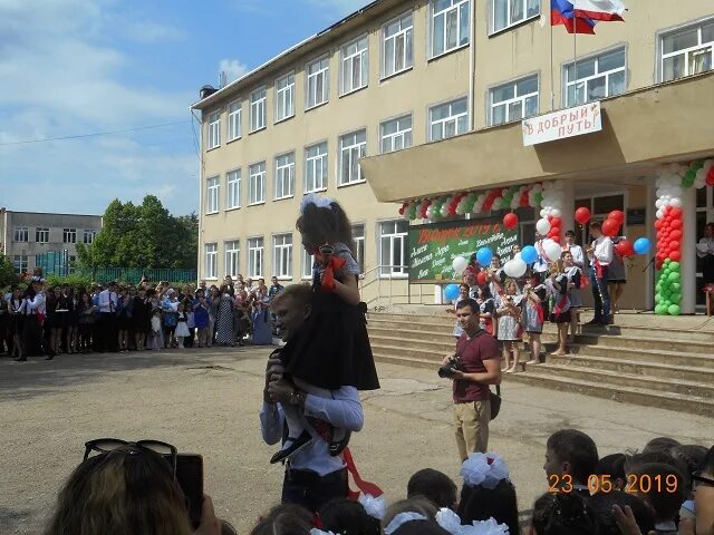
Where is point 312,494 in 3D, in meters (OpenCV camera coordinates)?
(-0.20, 1.01, 3.24)

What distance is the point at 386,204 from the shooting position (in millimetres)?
24609

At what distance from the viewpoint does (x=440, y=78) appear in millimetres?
22516

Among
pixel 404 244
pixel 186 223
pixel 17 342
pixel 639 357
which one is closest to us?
pixel 639 357

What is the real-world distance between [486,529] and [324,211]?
61.4 inches

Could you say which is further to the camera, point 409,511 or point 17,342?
point 17,342

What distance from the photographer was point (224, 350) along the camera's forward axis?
20188mm

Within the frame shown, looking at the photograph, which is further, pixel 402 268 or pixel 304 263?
pixel 304 263

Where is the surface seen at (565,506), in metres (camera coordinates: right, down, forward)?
(0.74, 0.86, 2.61)

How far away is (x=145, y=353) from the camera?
760 inches

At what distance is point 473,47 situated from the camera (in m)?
21.1

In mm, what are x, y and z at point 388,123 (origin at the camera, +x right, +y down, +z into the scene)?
(1086, -4936, 24984)

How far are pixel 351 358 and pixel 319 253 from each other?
48 centimetres

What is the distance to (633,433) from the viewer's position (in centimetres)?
892

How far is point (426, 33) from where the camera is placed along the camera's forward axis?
23.0 metres

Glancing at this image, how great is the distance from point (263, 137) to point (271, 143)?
2.64 ft

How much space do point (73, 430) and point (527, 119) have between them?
11819mm

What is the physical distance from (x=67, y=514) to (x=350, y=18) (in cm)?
2567

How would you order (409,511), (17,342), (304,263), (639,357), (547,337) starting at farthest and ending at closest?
(304,263), (17,342), (547,337), (639,357), (409,511)

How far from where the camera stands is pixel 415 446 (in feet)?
27.2

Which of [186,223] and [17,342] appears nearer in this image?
[17,342]

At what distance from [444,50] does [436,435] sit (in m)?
16.1

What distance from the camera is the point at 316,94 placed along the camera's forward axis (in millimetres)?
28938
